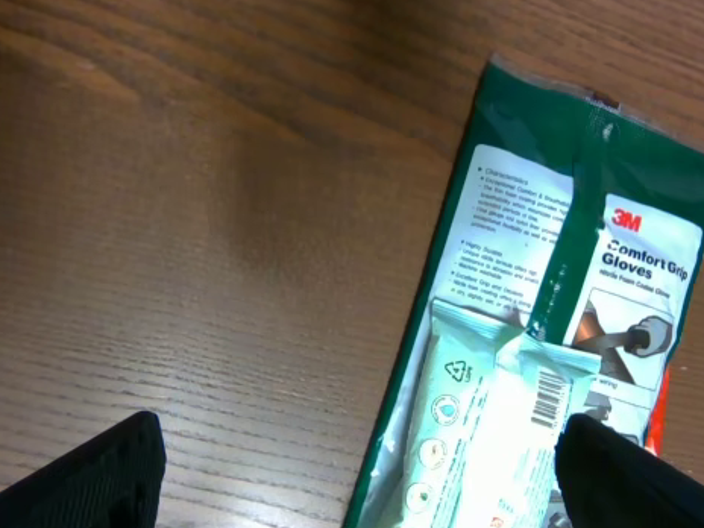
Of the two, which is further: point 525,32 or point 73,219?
point 525,32

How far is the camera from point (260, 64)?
222mm

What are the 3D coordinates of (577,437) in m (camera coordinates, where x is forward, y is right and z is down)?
(0.087, 0.041, 0.031)

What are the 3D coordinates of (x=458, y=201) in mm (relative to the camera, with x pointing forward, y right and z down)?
(231, 50, -29)

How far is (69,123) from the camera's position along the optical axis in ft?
0.69

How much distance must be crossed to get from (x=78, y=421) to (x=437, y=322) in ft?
0.54

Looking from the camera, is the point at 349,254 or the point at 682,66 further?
the point at 682,66

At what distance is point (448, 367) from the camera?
0.701 ft

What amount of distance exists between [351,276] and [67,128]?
0.14 metres

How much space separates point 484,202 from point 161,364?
165 mm

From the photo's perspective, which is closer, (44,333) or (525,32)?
(44,333)

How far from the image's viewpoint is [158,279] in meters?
0.22

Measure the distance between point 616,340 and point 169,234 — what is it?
0.21 metres

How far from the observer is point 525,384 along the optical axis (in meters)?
0.22

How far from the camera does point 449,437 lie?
0.690 ft

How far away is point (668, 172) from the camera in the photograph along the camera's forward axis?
245 mm

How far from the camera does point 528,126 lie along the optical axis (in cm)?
23.5

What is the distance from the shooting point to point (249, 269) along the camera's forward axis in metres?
0.23

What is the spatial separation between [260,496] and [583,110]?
0.24 meters

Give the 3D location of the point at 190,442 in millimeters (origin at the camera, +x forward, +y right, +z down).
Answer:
(224, -74, 81)

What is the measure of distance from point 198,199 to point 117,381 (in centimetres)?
8.8
